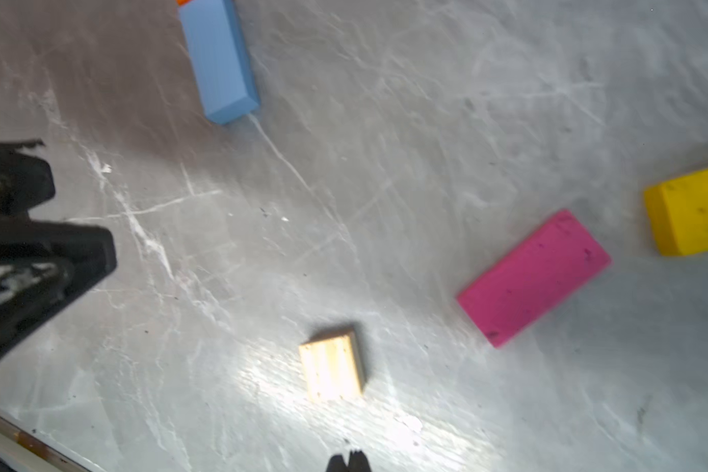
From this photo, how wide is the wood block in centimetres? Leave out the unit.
3.1
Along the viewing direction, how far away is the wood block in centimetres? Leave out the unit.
18.3
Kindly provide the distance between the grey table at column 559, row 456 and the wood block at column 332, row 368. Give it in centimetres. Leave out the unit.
11.9
